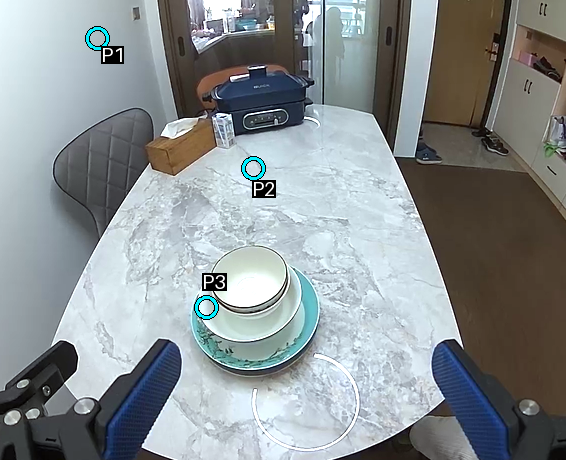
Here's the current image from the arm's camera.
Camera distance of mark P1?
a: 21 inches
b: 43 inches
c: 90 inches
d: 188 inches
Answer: b
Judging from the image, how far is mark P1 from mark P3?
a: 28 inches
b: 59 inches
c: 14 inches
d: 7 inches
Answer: b
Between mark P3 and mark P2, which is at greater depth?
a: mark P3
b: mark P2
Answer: b
